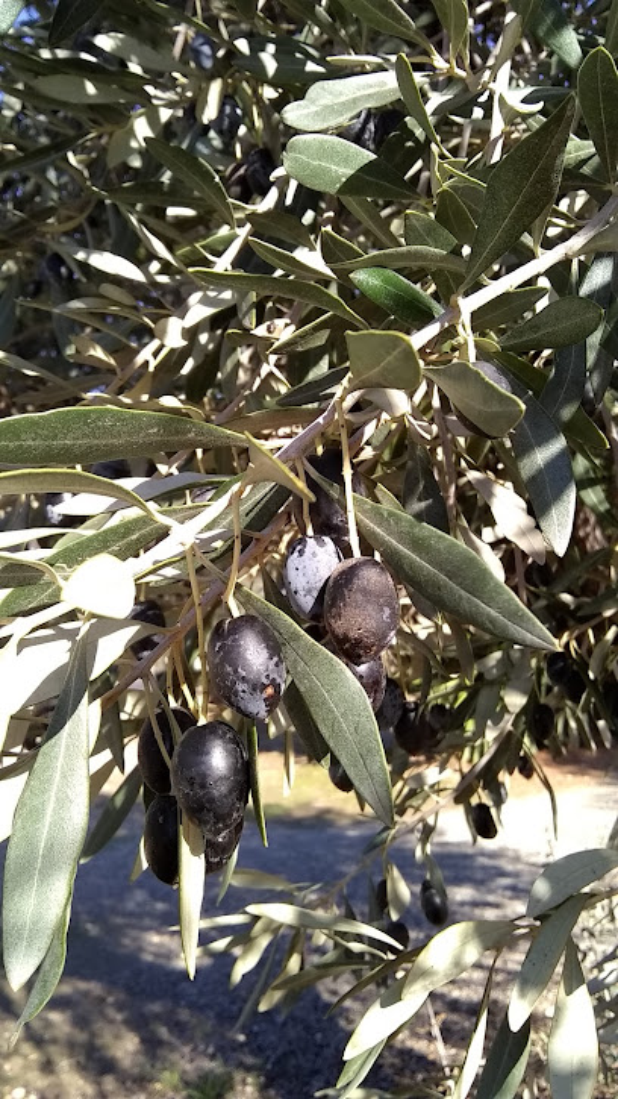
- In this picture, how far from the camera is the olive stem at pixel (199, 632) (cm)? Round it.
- About 28 cm.
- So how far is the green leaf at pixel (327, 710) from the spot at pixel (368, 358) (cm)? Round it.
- About 7 cm.
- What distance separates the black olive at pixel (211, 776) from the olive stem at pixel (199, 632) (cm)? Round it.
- About 3 cm.
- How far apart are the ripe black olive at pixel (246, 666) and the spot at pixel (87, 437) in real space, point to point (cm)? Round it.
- About 5 cm.
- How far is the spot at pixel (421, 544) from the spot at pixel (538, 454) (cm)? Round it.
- About 6 cm.
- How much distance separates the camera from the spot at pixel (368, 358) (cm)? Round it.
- About 27 cm.
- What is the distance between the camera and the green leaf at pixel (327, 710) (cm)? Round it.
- About 29 cm.
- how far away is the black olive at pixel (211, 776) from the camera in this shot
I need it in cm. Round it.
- About 29 cm.
